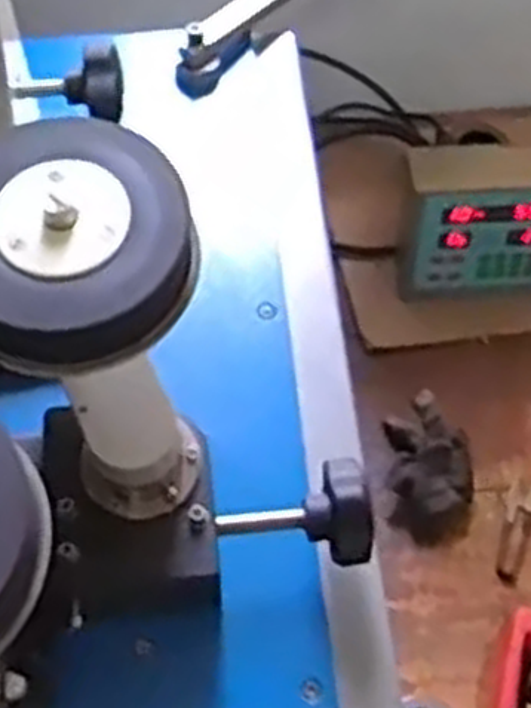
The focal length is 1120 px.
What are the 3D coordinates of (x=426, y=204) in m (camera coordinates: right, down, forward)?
(0.143, -0.133, 0.983)

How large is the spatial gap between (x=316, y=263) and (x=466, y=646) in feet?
1.051

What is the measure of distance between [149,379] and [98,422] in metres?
0.037

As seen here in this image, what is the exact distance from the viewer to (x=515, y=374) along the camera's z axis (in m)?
1.033

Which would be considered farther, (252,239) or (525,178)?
(525,178)

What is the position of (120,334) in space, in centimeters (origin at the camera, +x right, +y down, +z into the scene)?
(-7.4, -1.0, 57.3)

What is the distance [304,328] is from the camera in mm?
803

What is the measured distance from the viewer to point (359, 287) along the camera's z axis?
1095mm

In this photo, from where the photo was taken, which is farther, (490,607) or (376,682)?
(490,607)

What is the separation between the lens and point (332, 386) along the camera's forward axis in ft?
2.546

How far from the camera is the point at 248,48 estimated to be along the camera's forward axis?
0.931m

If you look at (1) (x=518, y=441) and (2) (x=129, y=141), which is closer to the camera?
(2) (x=129, y=141)

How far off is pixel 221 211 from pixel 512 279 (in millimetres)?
343

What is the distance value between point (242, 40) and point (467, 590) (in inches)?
19.13

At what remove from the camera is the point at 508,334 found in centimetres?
105.5

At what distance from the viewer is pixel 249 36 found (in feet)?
3.045

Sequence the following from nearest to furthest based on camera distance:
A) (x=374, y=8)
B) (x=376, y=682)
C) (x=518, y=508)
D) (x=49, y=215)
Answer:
(x=49, y=215), (x=376, y=682), (x=518, y=508), (x=374, y=8)

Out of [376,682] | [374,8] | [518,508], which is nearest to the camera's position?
[376,682]

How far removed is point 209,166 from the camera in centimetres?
85.6

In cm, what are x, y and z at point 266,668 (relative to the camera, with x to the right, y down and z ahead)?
(0.0, 18.9, 69.7)

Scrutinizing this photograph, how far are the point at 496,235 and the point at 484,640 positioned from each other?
13.94 inches

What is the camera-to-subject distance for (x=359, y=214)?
112.0 cm

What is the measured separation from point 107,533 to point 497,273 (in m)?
0.518
